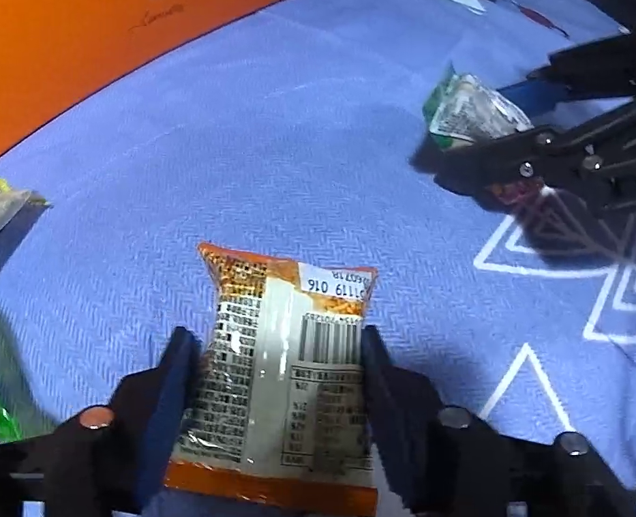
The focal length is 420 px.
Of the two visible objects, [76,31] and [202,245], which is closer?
[202,245]

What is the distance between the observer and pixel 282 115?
208mm

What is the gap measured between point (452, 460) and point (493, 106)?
0.506ft

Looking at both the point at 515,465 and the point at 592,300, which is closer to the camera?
the point at 515,465

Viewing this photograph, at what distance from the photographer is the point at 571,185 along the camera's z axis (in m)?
0.124

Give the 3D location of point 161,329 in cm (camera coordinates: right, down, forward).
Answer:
(-5.2, 2.5, 13.4)

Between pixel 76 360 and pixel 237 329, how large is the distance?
62 millimetres

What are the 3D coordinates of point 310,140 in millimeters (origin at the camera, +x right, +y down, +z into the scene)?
(-3, -57, 198)

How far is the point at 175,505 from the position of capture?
10.1 cm

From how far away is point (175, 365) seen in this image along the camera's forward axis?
95mm

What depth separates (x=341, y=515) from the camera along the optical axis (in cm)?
10.3

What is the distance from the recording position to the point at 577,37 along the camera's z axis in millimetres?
334

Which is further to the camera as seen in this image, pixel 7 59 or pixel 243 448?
pixel 7 59

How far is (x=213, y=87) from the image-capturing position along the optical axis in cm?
22.1

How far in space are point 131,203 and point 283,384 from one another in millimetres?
107

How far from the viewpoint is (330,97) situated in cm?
22.1

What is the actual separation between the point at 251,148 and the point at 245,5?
0.168 m

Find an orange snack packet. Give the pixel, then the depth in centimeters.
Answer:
[286, 373], 10.9 centimeters

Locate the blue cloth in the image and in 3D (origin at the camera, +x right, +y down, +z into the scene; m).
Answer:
(281,127), at (-0.018, -0.065, 0.202)
